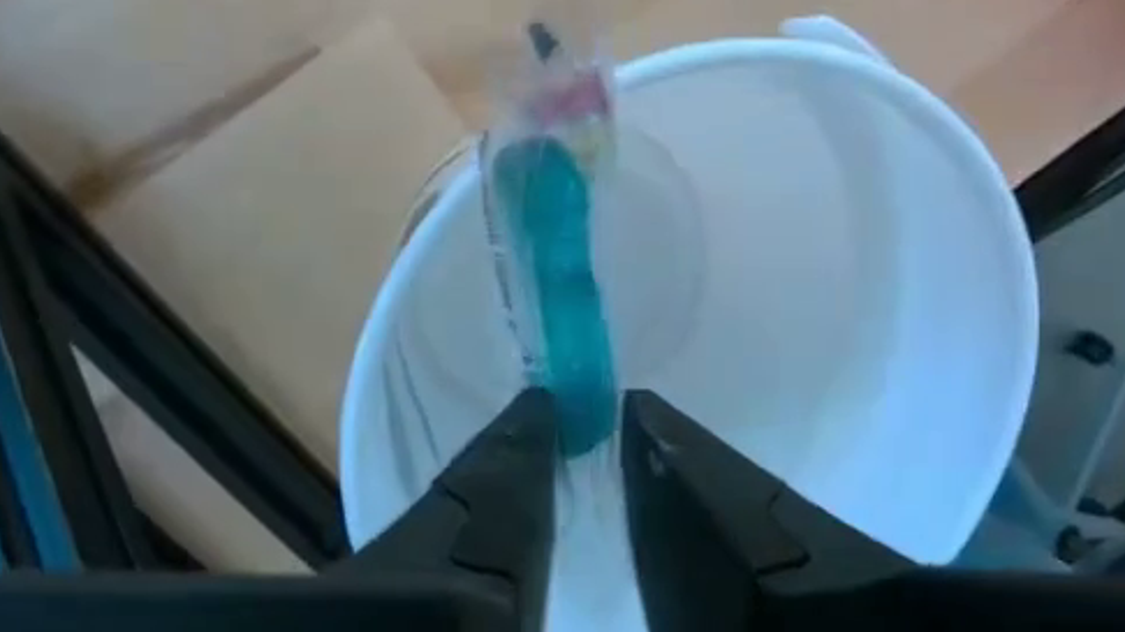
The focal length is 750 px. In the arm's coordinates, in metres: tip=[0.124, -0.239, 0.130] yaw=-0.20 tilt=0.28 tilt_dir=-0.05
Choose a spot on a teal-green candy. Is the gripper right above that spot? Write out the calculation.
Teal-green candy: pixel (556, 278)
Where the gripper would land: (595, 429)
Offset right in the picture ≈ -0.003 m
Offset up in the picture ≈ 0.021 m
Picture right, in the arm's axes = (cos(yaw), sin(yaw)) = (cos(-0.20), sin(-0.20)) = (0.980, -0.199)
Picture up, in the arm's axes = (-sin(yaw), cos(yaw)) = (0.199, 0.980)
Move = offset right × picture right + offset up × picture up = -0.003 × (0.980, -0.199) + 0.021 × (0.199, 0.980) = (0.001, 0.021) m
New position = tip + move = (0.124, -0.239) + (0.001, 0.021) = (0.125, -0.218) m
Length of the move = √(0.001² + 0.021²) = 0.021 m
Lined up (within 0.02 m)? 0.021 ≥ 0.02, so no
